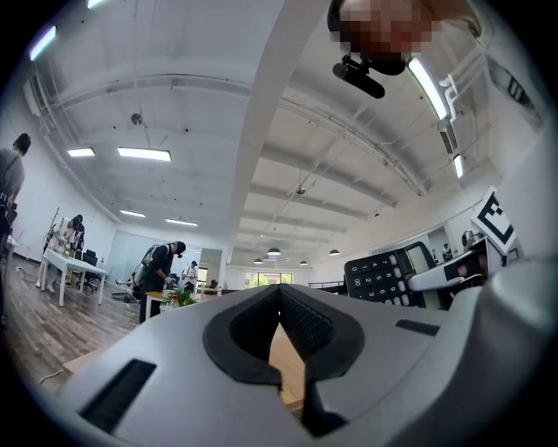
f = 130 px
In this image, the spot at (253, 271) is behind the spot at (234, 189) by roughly 5.22 m.
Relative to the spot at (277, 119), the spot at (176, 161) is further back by 0.73 m.
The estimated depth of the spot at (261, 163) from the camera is 3.33 m.
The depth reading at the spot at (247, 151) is 1.12 m.
